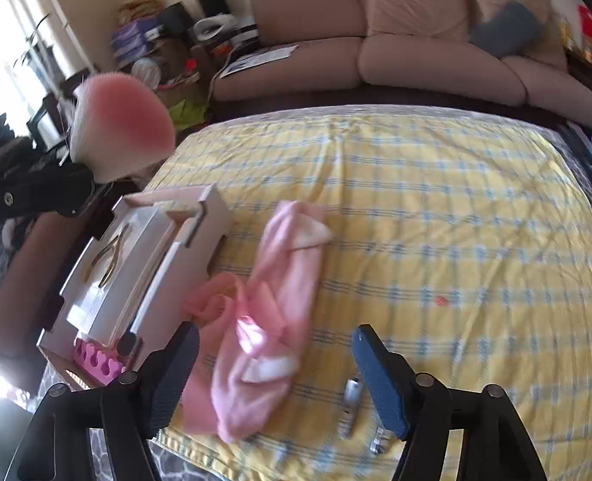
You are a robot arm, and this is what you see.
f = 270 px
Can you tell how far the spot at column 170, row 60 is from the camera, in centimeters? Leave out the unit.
122.3
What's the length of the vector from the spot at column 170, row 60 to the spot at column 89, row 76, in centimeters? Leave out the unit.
64.2
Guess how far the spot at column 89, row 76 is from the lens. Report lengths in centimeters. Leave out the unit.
72.5
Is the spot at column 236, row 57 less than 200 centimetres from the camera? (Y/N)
Y.
